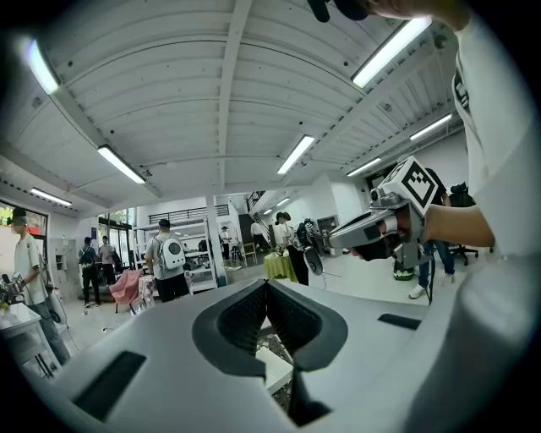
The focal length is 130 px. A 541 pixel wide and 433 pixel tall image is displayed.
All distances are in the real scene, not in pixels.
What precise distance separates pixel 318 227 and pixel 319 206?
2.509 ft

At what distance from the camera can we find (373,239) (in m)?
0.154

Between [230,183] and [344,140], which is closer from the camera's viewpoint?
[344,140]

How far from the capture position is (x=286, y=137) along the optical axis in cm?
221.9

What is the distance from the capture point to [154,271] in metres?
1.365

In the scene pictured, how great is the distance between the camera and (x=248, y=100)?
1312 mm

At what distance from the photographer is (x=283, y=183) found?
4298mm

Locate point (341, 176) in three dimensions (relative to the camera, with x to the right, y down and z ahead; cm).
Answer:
(272.3, -150.9, 423.5)

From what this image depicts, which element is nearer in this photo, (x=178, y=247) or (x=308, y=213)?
(x=178, y=247)

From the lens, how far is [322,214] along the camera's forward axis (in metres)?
4.404

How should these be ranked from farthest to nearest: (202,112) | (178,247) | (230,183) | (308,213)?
(308,213)
(230,183)
(178,247)
(202,112)

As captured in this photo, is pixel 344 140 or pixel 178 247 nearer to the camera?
pixel 178 247

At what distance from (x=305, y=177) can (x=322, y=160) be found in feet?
3.626

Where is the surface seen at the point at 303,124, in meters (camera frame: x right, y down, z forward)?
(0.625, -1.628, 1.921)

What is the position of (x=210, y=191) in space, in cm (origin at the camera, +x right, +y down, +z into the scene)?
(-169.5, -75.1, 354.2)

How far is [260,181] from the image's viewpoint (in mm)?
4054

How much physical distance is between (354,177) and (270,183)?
3.497 m

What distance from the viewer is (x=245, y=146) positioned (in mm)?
2268

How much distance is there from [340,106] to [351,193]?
11.280 feet

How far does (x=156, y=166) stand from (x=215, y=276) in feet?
9.599

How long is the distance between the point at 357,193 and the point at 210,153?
5133 mm

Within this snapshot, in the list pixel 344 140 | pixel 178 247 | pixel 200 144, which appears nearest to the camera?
pixel 178 247

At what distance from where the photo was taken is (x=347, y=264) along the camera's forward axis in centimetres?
279.9
